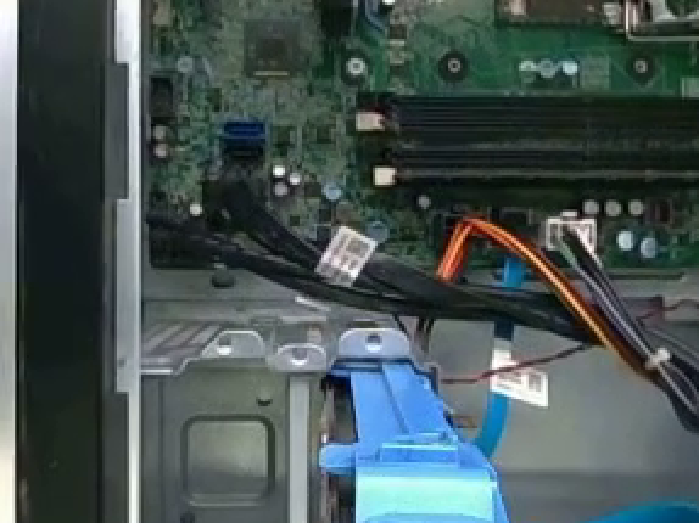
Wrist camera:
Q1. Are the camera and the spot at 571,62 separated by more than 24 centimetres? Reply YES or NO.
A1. YES.

